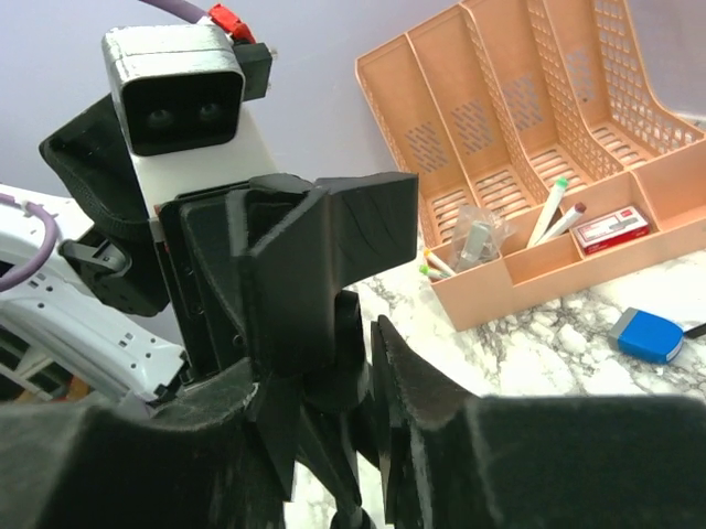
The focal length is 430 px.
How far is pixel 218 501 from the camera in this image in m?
0.061

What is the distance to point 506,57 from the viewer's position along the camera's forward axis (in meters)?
0.629

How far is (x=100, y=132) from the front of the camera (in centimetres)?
20.4

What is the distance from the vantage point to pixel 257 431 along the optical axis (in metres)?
0.074

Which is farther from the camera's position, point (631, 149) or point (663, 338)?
point (631, 149)

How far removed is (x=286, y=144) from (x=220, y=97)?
571 mm

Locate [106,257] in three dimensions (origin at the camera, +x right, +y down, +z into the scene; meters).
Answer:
(-0.162, -0.007, 0.278)

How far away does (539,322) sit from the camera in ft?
1.613

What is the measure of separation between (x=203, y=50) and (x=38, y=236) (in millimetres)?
244

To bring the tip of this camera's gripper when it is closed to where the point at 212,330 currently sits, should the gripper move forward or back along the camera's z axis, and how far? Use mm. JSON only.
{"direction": "forward", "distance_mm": 30}

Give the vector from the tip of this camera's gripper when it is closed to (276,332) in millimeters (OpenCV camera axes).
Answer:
(-12, -5, -55)

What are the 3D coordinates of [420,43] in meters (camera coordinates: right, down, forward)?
(0.092, -0.322, 0.616)

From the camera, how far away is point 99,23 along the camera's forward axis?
600mm

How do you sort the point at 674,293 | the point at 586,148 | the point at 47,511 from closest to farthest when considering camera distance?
the point at 47,511, the point at 674,293, the point at 586,148

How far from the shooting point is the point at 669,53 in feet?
1.982

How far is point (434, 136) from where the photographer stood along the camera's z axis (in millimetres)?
704

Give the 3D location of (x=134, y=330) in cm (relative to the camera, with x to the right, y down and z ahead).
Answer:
(-24.8, 7.0, 47.9)

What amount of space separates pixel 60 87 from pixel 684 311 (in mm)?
842

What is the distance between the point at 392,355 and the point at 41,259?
307mm

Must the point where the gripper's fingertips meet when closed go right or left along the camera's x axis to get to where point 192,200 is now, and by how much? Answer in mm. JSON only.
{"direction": "left", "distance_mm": 58}

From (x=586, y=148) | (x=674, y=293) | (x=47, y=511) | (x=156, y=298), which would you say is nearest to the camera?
(x=47, y=511)

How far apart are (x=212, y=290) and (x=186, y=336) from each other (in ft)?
0.119

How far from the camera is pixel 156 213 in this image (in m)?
0.167

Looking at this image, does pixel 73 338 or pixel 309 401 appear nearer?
pixel 309 401

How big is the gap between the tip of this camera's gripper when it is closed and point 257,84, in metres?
0.098

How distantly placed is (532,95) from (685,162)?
0.266 m

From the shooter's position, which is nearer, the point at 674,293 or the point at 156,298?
the point at 156,298
